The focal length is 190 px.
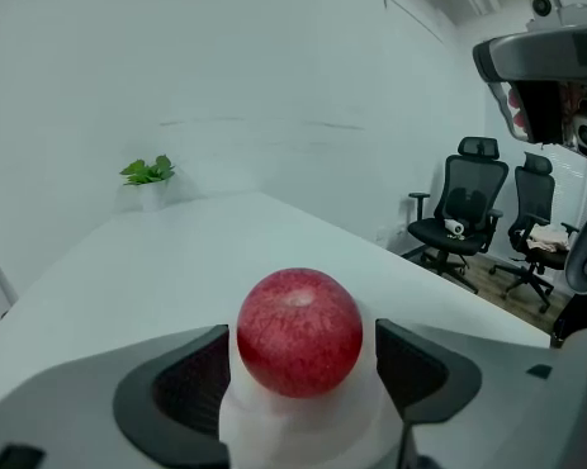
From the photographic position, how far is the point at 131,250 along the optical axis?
0.30 m

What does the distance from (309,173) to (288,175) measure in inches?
4.65

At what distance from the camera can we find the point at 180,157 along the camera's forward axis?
0.66 meters

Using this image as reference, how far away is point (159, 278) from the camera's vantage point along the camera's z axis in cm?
22.8

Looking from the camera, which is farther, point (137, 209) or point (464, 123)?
point (464, 123)

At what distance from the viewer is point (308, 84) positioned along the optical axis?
754mm

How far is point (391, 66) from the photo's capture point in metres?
0.89

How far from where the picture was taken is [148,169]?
0.55 metres

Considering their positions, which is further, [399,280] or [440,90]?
[440,90]

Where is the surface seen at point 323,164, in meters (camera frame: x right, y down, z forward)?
(0.154, -0.362, 0.938)

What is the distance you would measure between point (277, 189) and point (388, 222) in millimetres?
922

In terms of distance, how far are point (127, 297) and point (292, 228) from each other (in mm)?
295

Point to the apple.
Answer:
(301, 334)

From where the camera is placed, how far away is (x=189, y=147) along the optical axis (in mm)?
657

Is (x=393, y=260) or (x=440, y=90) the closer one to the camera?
(x=393, y=260)

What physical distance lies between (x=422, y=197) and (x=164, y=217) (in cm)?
156.4

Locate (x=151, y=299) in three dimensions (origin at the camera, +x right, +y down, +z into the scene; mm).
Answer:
(-165, 76, 188)

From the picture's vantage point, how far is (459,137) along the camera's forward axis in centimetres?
148.0

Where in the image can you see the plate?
[301,451]
